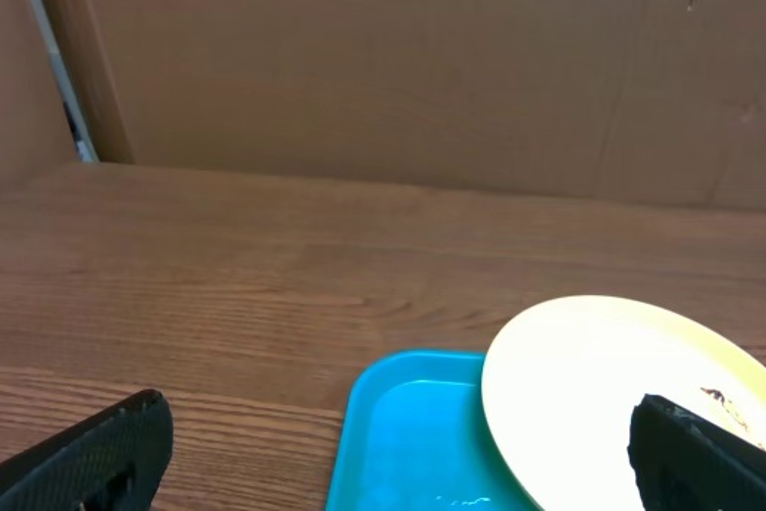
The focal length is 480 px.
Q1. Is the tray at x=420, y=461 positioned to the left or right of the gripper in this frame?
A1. Right.

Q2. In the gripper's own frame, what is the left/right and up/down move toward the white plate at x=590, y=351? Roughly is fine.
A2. Right: 13 cm, down: 14 cm.

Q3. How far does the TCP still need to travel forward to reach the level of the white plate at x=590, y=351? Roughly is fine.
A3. 20 cm.

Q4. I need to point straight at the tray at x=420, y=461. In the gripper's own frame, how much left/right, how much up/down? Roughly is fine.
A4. Right: 1 cm, down: 16 cm.

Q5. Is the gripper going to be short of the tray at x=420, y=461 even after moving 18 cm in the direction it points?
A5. No.

